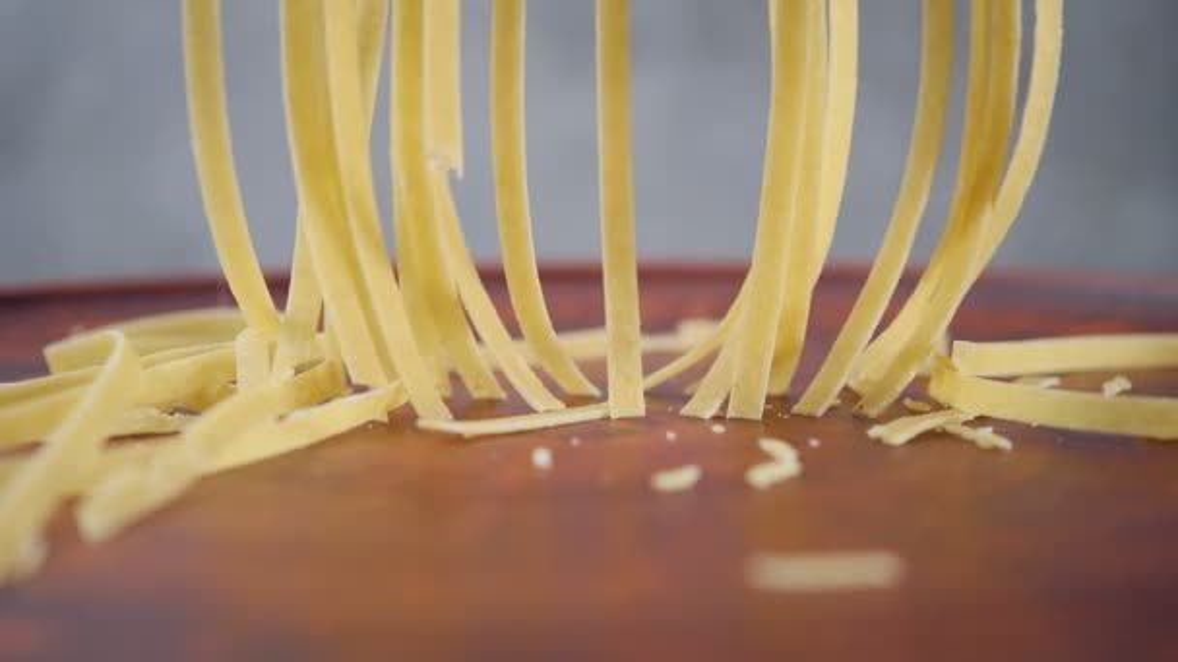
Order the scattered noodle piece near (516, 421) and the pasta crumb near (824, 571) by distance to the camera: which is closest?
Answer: the pasta crumb
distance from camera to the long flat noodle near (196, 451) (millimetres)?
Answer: around 260 millimeters
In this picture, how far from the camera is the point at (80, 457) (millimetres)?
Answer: around 254 millimeters
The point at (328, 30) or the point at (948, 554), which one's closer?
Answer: the point at (948, 554)
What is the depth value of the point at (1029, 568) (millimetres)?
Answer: around 230 millimeters
